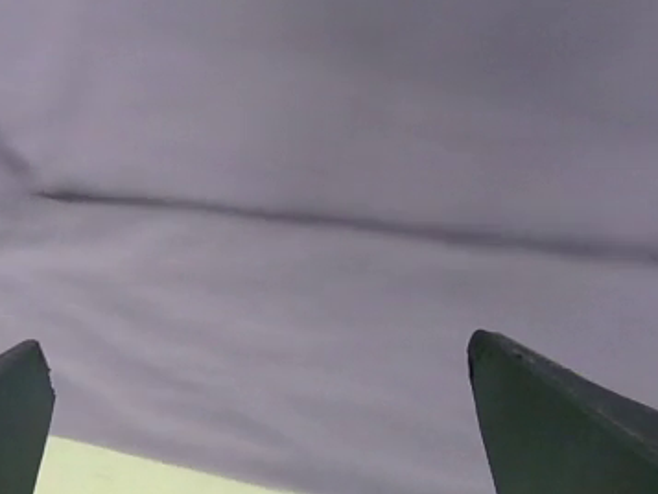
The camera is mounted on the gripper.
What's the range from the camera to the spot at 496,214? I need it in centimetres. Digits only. 22.9
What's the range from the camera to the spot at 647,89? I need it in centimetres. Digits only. 20.5
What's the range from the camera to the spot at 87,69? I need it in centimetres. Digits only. 24.5
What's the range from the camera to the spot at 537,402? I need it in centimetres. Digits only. 11.8
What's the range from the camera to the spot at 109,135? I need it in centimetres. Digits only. 25.3
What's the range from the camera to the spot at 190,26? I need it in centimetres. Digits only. 23.1
